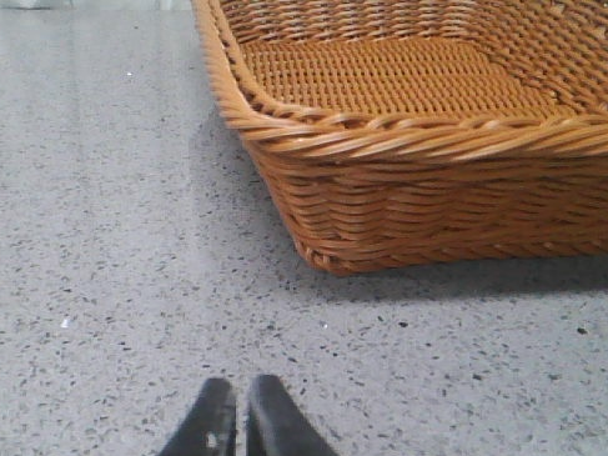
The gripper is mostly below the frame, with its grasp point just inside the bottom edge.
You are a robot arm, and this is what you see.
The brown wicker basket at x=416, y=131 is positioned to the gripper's right.
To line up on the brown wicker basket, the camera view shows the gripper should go up.
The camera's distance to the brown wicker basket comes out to 16.9 cm.
